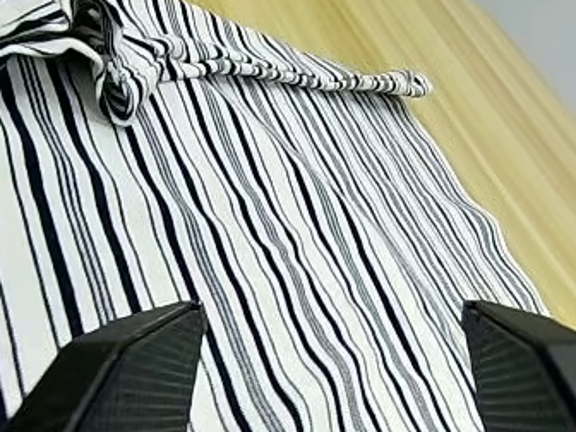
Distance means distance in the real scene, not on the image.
distance point (300, 110) and point (59, 336)
approx. 0.204 m
distance point (2, 38) and point (95, 417)
approx. 0.159 m
distance point (304, 84) and point (412, 64)
approx. 0.213 m
What's the depth to point (59, 336)?
approx. 0.137 m
